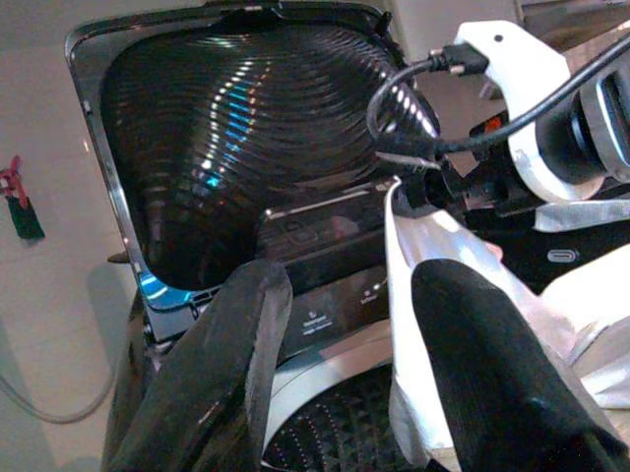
**Depth reading at the raised dark lid at (237,139)? Measure in inches.**
approximately 18.7 in

**Depth reading at pixel (540,137)? Measure in inches.**
approximately 7.8 in

**Depth reading at pixel (363,317)? Measure in inches.**
approximately 23.0 in

**Depth reading at pixel (364,305)? Measure in inches.**
approximately 23.0 in

**Depth reading at pixel (416,173)? Measure in inches.**
approximately 10.1 in

**Depth reading at pixel (554,149)? Measure in inches.**
approximately 7.7 in

